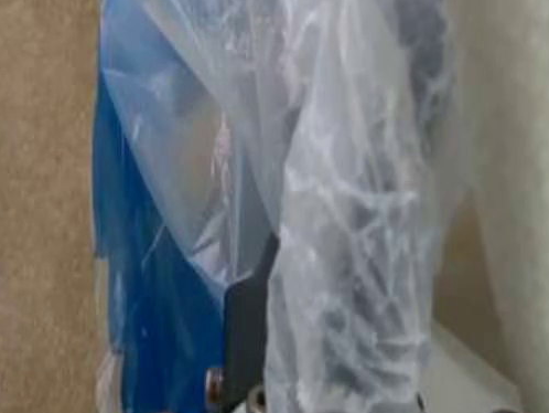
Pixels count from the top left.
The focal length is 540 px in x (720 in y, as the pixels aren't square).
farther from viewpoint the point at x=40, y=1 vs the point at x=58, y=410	The point at x=40, y=1.
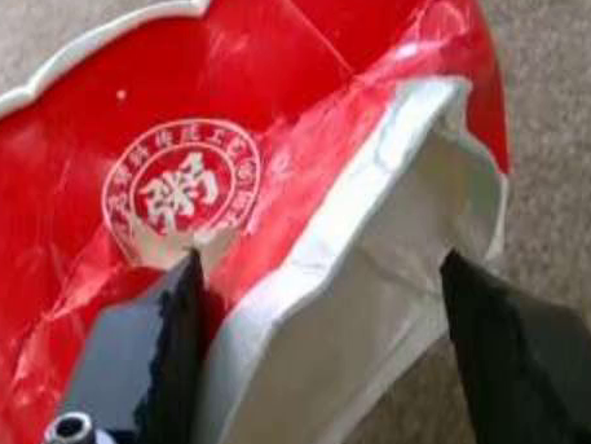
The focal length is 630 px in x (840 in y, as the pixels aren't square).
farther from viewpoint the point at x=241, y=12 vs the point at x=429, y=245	The point at x=241, y=12.
